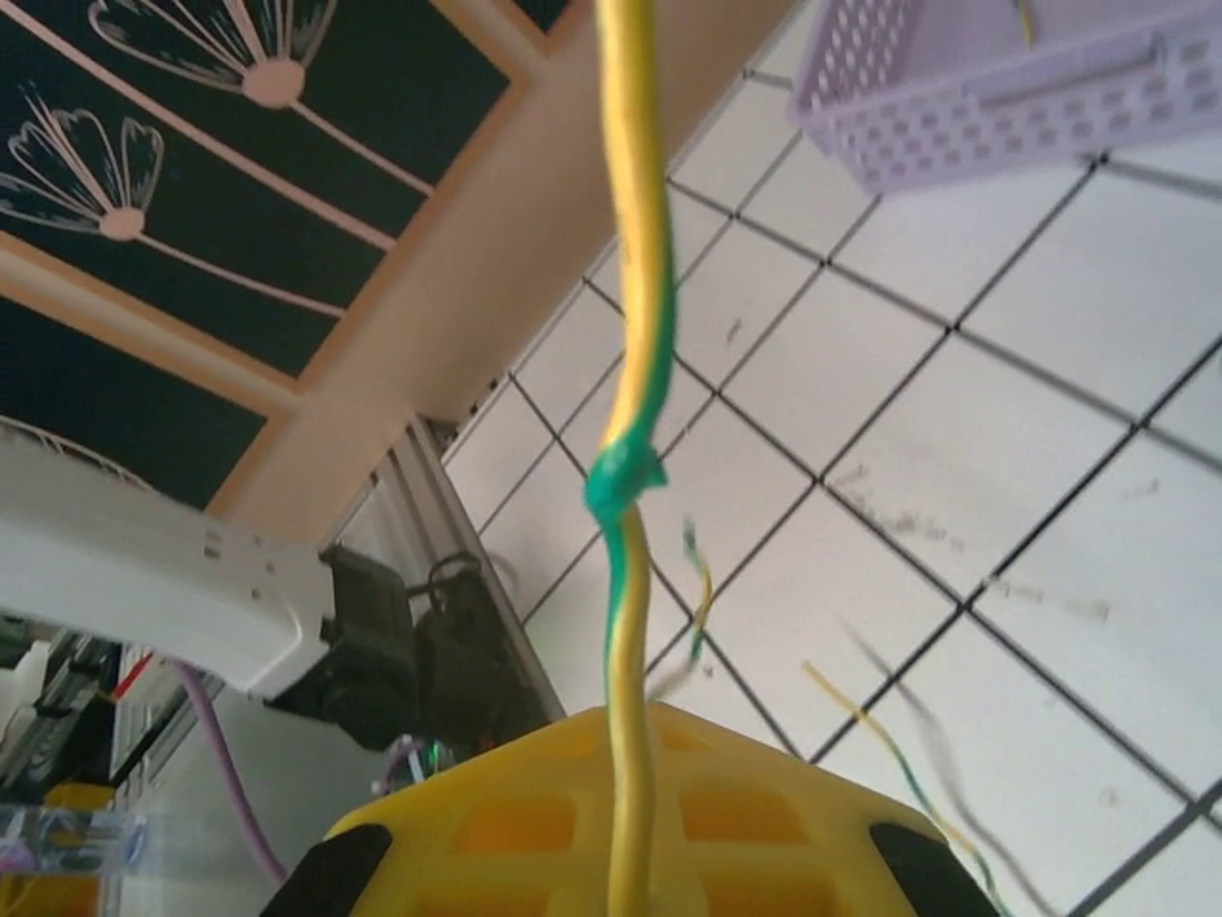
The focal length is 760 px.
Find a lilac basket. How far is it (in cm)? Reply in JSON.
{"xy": [919, 90], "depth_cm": 33.9}
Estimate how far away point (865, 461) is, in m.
0.378
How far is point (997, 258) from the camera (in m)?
0.372
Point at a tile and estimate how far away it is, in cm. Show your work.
Pixel: (846, 344)
Edges: (772, 432), (883, 301)
Size in the image = sqrt((883 - 772)^2 + (432 - 301)^2) = 172 px
Actual size: about 9.3 cm
Distance = focal length * actual size / size in the image = 760 * 9.3 / 172 = 41.1 cm
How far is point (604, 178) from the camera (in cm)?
66.6
